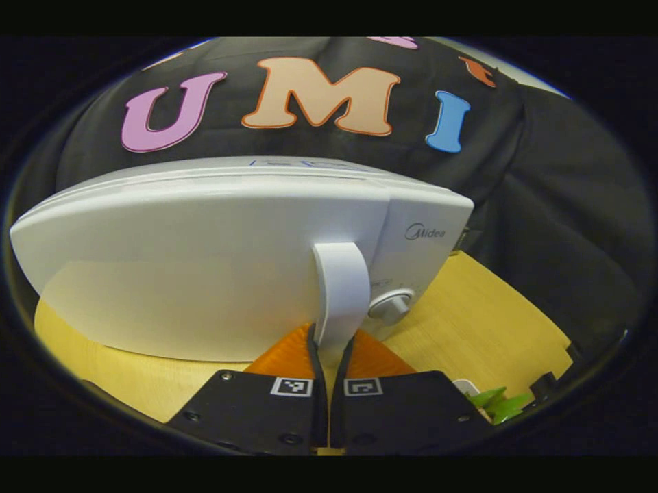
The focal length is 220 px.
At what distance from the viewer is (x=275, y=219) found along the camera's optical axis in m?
0.09

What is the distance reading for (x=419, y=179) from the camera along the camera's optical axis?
1.686 ft

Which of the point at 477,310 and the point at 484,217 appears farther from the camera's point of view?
the point at 484,217

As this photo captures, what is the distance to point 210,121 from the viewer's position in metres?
0.36

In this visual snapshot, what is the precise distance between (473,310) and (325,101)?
59.3 cm

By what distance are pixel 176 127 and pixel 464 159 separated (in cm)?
76.1

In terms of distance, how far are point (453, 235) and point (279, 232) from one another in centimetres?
12.2

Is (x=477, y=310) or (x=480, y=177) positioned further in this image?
(x=480, y=177)

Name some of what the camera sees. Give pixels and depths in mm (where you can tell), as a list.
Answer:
- round knob [392, 306]: 157 mm
- white microwave [220, 261]: 98 mm
- green food [501, 405]

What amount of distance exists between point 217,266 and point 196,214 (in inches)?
1.29

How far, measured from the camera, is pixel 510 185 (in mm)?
521

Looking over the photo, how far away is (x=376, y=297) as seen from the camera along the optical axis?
0.16m

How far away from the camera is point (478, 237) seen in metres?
0.66

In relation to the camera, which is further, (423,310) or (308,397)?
(423,310)

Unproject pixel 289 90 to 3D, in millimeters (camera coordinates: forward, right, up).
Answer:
(366, -88, 396)

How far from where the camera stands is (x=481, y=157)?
0.50 metres

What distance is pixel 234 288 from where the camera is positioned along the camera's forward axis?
0.362 ft

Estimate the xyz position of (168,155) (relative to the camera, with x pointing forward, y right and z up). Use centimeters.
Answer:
(37.0, -37.7, 24.5)
